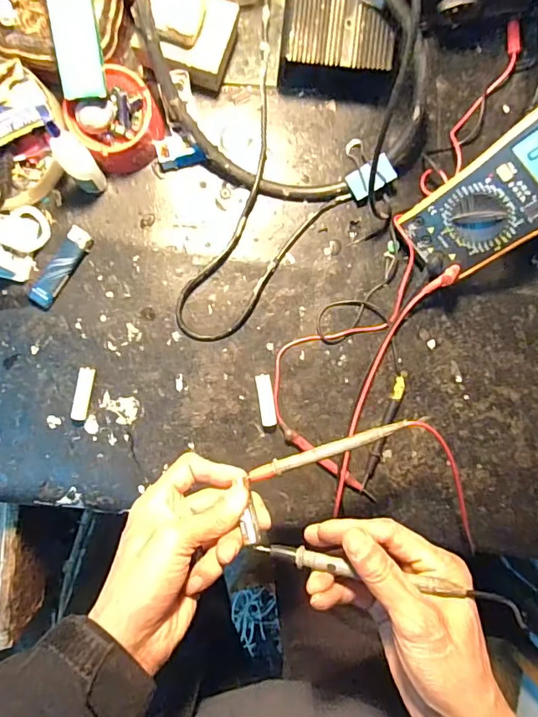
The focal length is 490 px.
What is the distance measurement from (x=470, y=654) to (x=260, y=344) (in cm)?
28.8

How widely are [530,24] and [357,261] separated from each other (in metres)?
0.281

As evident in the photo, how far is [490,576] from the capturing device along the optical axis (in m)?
1.021

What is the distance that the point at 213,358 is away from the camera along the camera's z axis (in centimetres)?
48.2

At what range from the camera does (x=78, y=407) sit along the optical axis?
468 millimetres

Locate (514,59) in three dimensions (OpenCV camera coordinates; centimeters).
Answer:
(23.6, -28.9, 46.8)

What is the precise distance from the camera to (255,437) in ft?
1.629

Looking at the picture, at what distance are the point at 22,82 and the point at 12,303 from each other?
0.667 ft

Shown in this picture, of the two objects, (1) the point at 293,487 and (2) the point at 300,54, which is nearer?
(2) the point at 300,54

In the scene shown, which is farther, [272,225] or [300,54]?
[272,225]

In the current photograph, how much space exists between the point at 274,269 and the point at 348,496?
0.237 metres

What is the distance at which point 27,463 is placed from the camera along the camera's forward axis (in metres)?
0.483

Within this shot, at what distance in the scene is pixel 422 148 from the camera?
48.3cm

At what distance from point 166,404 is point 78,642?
219mm

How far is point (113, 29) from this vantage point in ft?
1.367

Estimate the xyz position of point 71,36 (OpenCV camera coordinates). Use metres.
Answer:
(-0.162, -0.265, 0.379)

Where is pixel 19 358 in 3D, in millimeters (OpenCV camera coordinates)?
(-245, 0, 471)

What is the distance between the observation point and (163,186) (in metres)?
0.472

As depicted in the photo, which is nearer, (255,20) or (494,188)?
(494,188)

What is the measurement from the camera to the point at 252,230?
48.3cm

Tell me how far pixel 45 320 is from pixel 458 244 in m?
0.397
